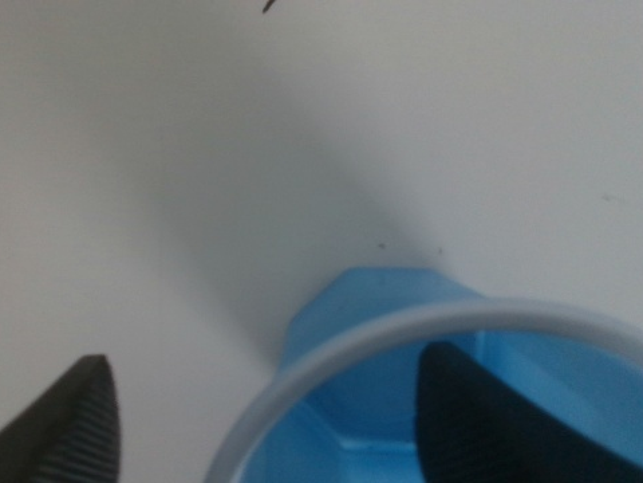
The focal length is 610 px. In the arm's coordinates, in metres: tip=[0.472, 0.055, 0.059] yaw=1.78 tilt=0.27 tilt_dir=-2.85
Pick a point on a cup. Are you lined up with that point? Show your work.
Cup: pixel (383, 341)
Spot straight below the gripper: (269, 346)
Offset right in the picture ≈ 0.029 m
Offset up in the picture ≈ 0.002 m
Picture right, in the arm's axes = (cos(yaw), sin(yaw)) = (cos(1.78), sin(1.78)) = (-0.208, 0.978)
Picture up, in the arm's axes = (-sin(yaw), cos(yaw)) = (-0.978, -0.208)
Move = offset right · picture right + offset up · picture up = 0.029 · (-0.208, 0.978) + 0.002 · (-0.978, -0.208) = (-0.008, 0.028) m
Target = tip + move = (0.472, 0.055) + (-0.008, 0.028) = (0.464, 0.083) m
Distance to move = √((-0.008)² + 0.028²) = 0.029 m
Lined up (within 0.02 m)? 0.029 ≥ 0.02, so no
